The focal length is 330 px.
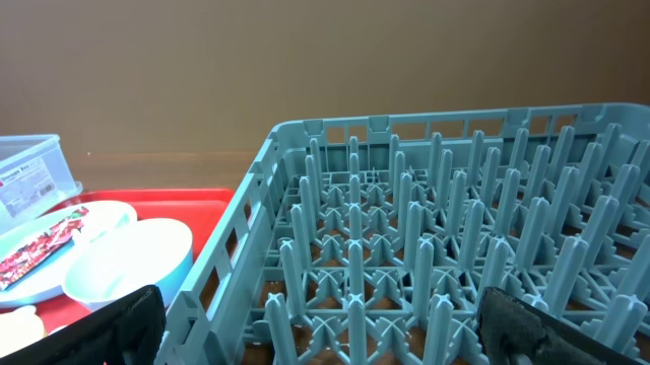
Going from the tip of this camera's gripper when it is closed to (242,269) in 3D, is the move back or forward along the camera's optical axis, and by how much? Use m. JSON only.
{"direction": "forward", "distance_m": 0.199}

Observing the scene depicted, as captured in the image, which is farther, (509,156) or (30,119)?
(30,119)

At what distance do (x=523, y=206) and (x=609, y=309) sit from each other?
0.19 m

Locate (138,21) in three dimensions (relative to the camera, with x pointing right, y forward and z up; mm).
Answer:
(-319, 568, 278)

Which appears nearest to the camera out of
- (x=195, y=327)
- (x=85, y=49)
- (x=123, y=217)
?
(x=195, y=327)

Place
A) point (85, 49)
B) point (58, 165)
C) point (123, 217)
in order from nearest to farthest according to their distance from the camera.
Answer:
point (123, 217)
point (58, 165)
point (85, 49)

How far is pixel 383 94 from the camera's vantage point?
1.874ft

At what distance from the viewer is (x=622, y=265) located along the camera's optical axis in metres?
0.31

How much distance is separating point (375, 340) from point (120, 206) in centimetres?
39.1

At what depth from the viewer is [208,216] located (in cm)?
45.9

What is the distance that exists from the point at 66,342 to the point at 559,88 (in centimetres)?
66.4

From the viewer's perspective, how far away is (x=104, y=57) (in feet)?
1.99

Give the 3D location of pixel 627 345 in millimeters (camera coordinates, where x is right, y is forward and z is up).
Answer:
(186, 200, -100)

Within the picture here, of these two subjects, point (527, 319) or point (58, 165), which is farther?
point (58, 165)

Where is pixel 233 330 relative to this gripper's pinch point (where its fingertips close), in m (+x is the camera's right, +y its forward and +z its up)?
(-0.072, 0.170, -0.085)

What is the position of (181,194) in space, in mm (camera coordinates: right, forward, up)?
(-215, 501, -20)

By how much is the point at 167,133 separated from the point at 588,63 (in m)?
0.75

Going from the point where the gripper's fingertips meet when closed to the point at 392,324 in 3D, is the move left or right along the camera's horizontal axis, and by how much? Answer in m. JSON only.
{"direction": "right", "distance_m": 0.055}

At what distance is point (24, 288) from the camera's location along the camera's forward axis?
36.3cm

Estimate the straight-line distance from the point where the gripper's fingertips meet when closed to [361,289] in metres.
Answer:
0.18

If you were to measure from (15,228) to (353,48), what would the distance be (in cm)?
55.2

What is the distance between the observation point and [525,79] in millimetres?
530

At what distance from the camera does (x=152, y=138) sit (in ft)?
2.21

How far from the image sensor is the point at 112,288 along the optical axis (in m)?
0.34

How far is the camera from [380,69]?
1.812ft

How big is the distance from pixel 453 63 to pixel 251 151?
39.5 cm

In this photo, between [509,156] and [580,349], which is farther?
[509,156]
